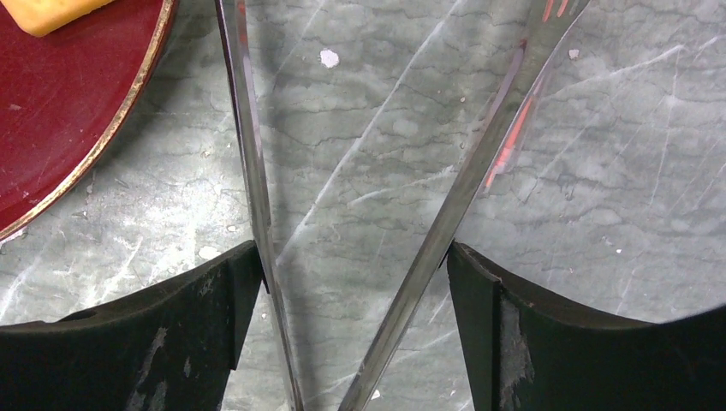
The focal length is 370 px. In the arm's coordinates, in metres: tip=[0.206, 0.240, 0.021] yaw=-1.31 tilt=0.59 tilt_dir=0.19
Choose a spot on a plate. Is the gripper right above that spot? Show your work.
Plate: at (76, 72)
Spot straight below the gripper: (355, 237)
Offset right in the picture ≈ -0.099 m
Offset up in the picture ≈ 0.068 m
Picture right, in the arm's axes = (cos(yaw), sin(yaw)) = (cos(-1.31), sin(-1.31)) = (0.258, -0.966)
Picture up, in the arm's axes = (-sin(yaw), cos(yaw)) = (0.966, 0.258)
Move = offset right · picture right + offset up · picture up = -0.099 · (0.258, -0.966) + 0.068 · (0.966, 0.258) = (0.040, 0.113) m
New position = tip + move = (0.206, 0.240) + (0.040, 0.113) = (0.246, 0.353) m
Length of the move = √(0.040² + 0.113²) = 0.120 m
Lined up (within 0.02 m)? 0.120 ≥ 0.02, so no
